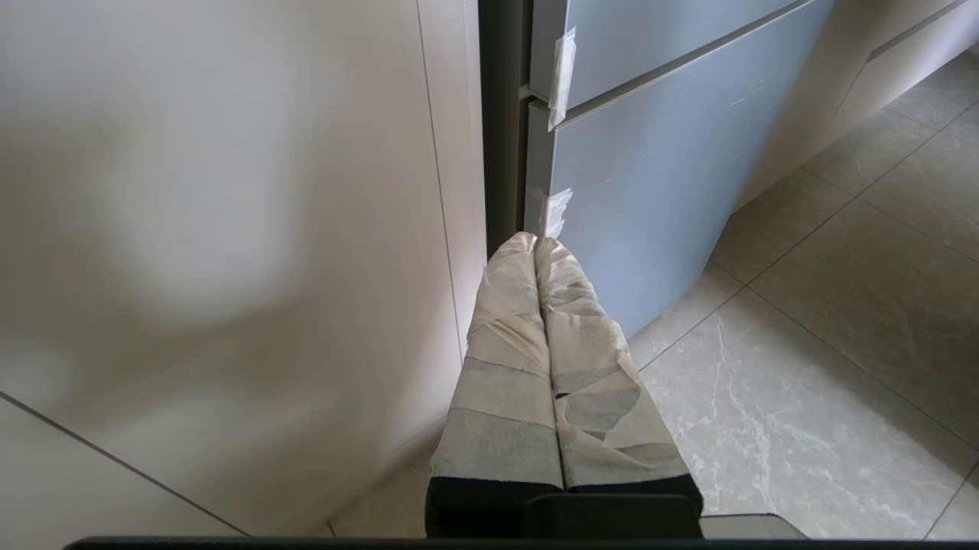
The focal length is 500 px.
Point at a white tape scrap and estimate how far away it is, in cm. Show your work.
Location: (566, 46)
Opposite edges: (556, 124), (567, 32)
Size in pixels = sqrt((567 - 556)^2 + (124 - 32)^2) = 93 px
Actual size: about 9.5 cm
Distance = focal length * actual size / size in pixels = 500 * 9.5 / 93 = 51.1 cm
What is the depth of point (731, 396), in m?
1.185
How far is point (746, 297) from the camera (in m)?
1.352
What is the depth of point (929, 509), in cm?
103.0
